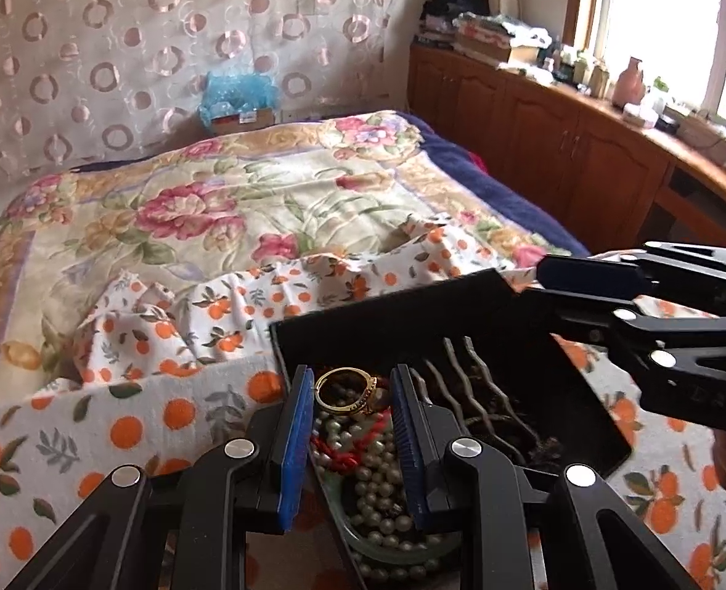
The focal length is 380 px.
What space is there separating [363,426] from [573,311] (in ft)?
0.347

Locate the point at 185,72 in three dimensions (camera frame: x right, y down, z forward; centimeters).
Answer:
(-84.1, -105.1, 142.9)

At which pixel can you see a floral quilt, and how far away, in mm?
(230, 208), 849 mm

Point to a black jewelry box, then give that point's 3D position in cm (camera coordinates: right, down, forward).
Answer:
[396,307], at (1.7, 0.6, 18.9)

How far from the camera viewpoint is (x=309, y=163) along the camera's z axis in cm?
103.9

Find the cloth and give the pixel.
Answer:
(138, 418)

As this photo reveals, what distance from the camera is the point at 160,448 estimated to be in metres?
0.172

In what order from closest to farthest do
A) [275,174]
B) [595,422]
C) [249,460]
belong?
[249,460] → [595,422] → [275,174]

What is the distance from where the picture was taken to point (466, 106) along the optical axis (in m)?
1.649

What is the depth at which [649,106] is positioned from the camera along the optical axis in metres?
0.961

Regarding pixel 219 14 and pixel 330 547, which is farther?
pixel 219 14

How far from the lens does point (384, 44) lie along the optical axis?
172.3cm

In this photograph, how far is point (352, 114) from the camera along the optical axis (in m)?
1.891

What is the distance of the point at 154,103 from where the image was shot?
4.735ft

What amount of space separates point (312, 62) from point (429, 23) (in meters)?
0.700

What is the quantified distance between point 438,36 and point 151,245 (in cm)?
179.3

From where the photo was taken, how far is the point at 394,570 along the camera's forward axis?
0.435ft

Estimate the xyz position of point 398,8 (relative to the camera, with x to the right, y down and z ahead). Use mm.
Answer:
(202, -1528, 1607)

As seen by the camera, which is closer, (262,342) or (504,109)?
(262,342)

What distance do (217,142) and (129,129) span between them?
32.01 inches

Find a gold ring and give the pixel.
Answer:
[354,407]
